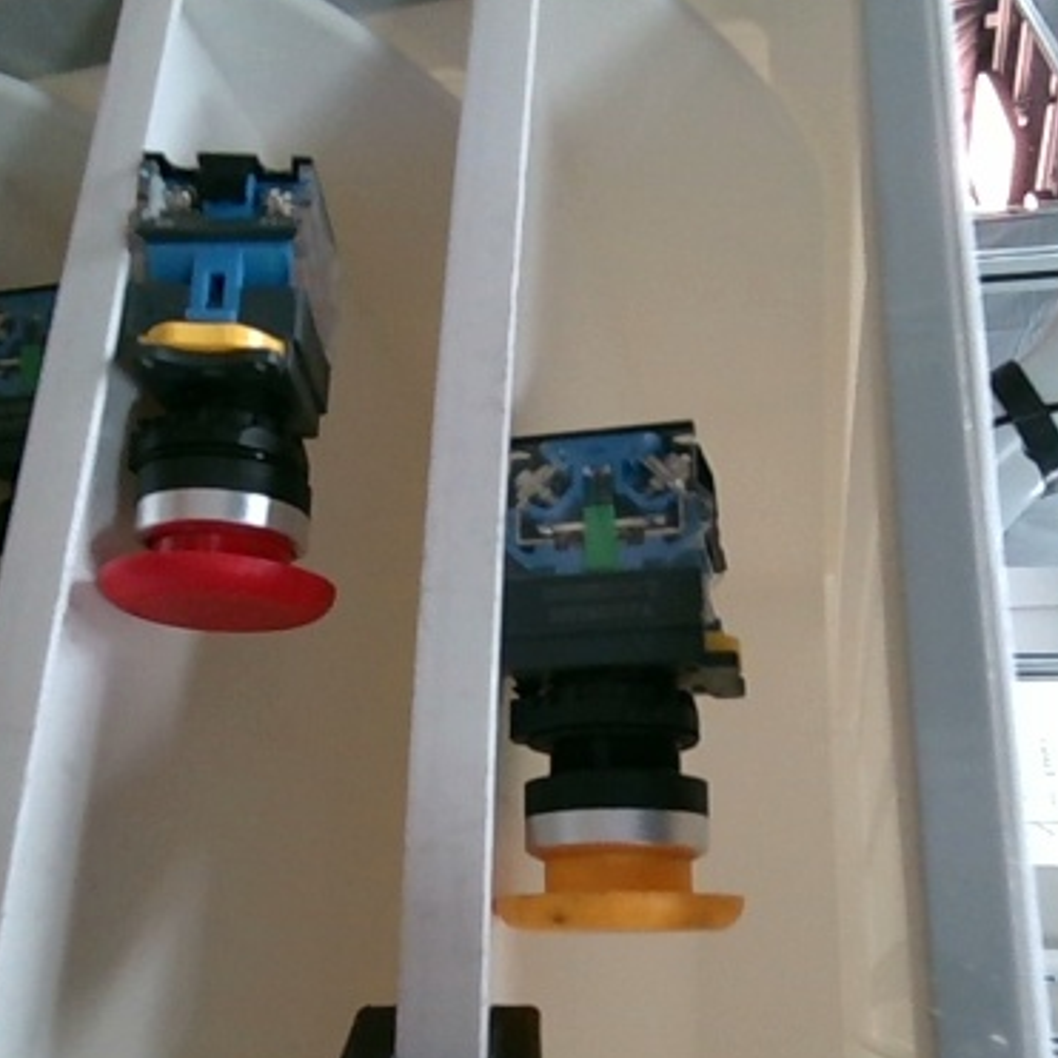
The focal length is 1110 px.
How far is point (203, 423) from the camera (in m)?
0.174
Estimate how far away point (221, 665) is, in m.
0.196
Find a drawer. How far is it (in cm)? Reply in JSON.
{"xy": [454, 817], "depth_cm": 14.4}
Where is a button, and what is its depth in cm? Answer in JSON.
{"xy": [218, 414], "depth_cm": 17.5}
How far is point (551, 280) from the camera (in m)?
0.217
